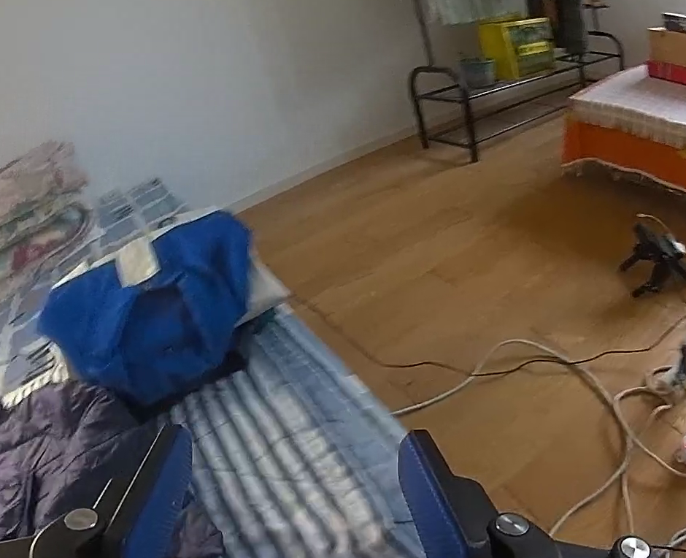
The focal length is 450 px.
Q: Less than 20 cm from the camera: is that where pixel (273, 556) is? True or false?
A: false
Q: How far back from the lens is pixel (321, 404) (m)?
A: 0.465 m
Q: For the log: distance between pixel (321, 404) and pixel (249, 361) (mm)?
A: 128 mm
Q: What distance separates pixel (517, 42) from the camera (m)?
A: 1.781 m
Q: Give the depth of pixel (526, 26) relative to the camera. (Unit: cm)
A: 176.9 cm
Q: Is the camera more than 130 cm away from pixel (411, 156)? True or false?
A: true
